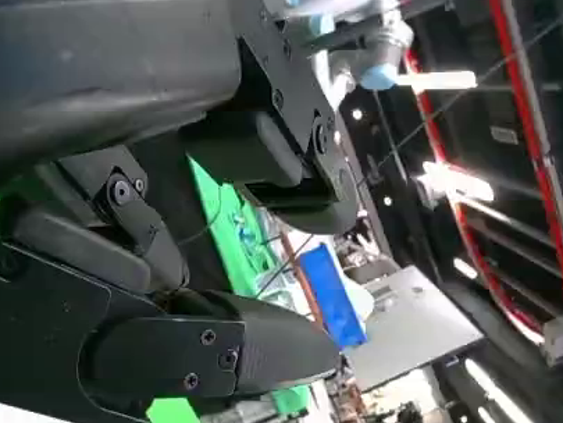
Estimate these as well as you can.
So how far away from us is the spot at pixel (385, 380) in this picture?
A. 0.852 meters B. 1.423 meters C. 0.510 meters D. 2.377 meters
B
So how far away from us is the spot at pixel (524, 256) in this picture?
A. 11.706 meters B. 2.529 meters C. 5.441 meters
C
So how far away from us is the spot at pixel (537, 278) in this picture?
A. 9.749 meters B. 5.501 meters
B
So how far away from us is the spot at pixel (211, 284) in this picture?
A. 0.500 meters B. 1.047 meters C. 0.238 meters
B
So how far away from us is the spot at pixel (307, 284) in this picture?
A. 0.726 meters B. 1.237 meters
B
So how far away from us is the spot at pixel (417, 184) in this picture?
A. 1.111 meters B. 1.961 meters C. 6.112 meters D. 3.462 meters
C
